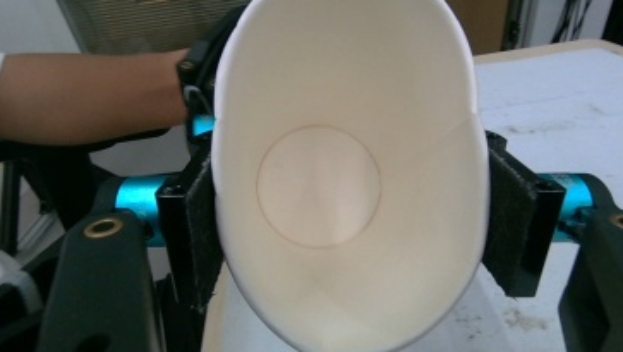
Query: please estimate depth for the surface at 19,205
Answer in a sentence.
Result: From the viewpoint of this photo, the surface at 19,205 is 1.217 metres away.
Query: distance from camera to the surface at 381,38? Answer in a sentence.
Result: The picture puts the surface at 381,38 at a depth of 0.107 metres.
Query: Which is at less depth: the surface at 52,11 or the surface at 380,198? Answer in a sentence.
Result: Of the surface at 52,11 and the surface at 380,198, nearest the camera position is the surface at 380,198.
Query: What's the range from the camera to the surface at 344,224? Answer in a sentence.
Result: The distance from the camera to the surface at 344,224 comes out to 0.154 metres.
Query: Let me check the distance from the surface at 251,287 to the surface at 133,198. Answer in a sentence.
Result: The actual distance between the surface at 251,287 and the surface at 133,198 is close to 0.034 metres.
Query: Can you measure the surface at 52,11 to the surface at 344,224? Answer in a sentence.
Result: A straight line from the surface at 52,11 to the surface at 344,224 would be 2.217 metres long.
Query: what is distance of the surface at 251,287 to the camera
Tell me briefly.
Result: The depth of the surface at 251,287 is 0.089 metres.
